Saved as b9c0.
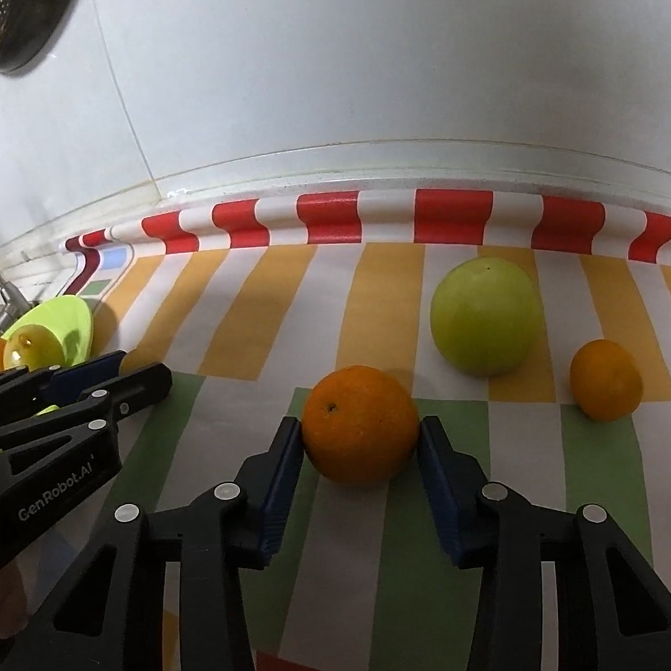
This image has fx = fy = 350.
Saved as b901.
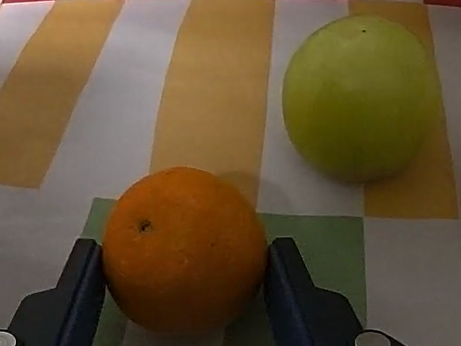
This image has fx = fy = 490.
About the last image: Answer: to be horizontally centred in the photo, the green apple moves left.
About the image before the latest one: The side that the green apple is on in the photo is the right.
